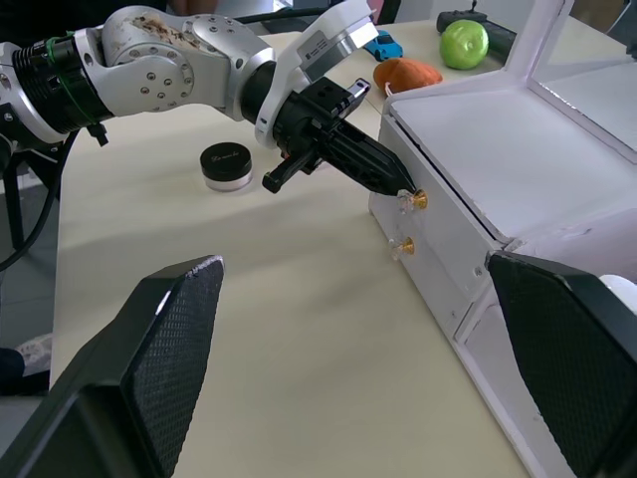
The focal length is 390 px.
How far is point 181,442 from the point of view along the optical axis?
0.236 feet

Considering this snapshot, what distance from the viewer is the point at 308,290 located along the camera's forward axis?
32.3 cm

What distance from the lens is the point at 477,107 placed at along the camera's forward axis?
0.309 m

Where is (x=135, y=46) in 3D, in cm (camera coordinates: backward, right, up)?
(-25.4, -12.0, 12.4)

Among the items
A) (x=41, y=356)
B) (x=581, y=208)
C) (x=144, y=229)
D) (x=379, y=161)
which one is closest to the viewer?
(x=581, y=208)

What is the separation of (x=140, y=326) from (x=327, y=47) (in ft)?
0.716

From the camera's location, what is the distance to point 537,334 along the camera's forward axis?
80mm

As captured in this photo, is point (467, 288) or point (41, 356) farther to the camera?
point (41, 356)

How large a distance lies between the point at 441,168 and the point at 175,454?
0.230m

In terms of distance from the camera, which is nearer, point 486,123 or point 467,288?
point 467,288

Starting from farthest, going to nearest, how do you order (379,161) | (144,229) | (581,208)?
1. (144,229)
2. (379,161)
3. (581,208)

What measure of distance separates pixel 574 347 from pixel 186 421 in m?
0.073

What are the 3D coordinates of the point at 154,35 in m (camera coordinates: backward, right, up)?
(-0.261, -0.111, 0.135)

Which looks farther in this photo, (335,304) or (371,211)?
(371,211)

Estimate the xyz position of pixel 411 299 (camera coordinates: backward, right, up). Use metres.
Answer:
(-0.320, 0.076, -0.052)

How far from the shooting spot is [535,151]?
0.877 ft

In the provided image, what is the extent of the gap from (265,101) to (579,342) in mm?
246

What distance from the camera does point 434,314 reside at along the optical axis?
0.305 meters

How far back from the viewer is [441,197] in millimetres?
254

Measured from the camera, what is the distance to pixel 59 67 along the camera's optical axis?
0.255 metres

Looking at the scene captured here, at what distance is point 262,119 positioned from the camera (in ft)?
0.911

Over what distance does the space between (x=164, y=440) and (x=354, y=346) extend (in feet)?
0.775

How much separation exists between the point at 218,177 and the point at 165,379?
347 millimetres
